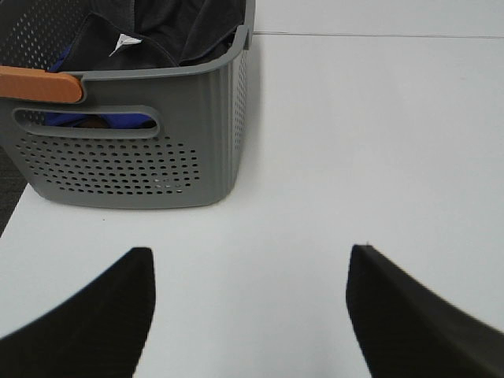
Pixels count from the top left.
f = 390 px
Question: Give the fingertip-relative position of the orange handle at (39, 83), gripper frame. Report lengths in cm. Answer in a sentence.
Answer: You'd move 15.2 centimetres left, 3.1 centimetres up and 19.4 centimetres forward.

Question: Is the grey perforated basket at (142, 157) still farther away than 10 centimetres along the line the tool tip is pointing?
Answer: Yes

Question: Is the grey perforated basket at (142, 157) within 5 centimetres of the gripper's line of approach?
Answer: No

